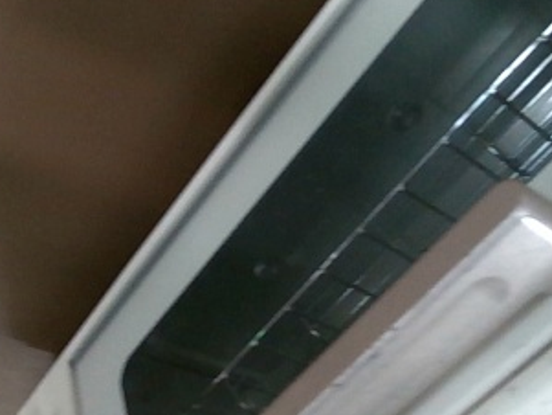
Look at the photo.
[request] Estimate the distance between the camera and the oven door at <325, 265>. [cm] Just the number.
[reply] 36.1
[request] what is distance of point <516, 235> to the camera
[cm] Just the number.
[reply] 15.8
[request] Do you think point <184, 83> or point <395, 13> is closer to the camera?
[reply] point <395, 13>
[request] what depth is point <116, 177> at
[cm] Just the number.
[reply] 33.9
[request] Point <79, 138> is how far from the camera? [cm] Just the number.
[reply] 32.0
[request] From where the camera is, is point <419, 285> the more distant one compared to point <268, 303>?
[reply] No
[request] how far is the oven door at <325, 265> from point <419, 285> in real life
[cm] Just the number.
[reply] 19.5
